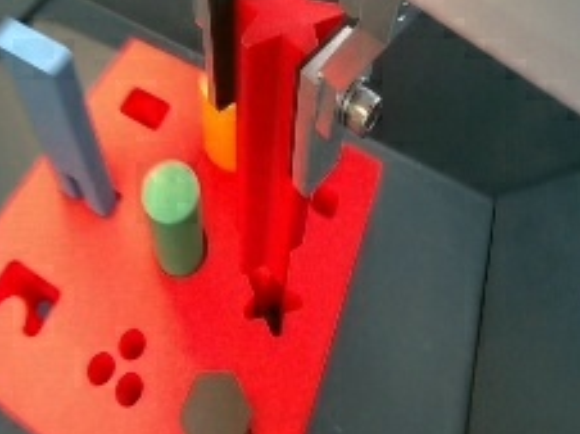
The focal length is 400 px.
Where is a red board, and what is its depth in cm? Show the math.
Position in the image: (103, 278)
Edges: (3, 210), (322, 374)
Span in pixels = √((322 − 3)² + (374 − 210)²) = 359 px
True span ≈ 23.2 cm
Depth = focal length × true span / span in pixels = 400 × 23.2 / 359 = 25.8 cm
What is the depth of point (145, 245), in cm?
27.3
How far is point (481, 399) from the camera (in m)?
0.279
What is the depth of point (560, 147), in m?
0.312
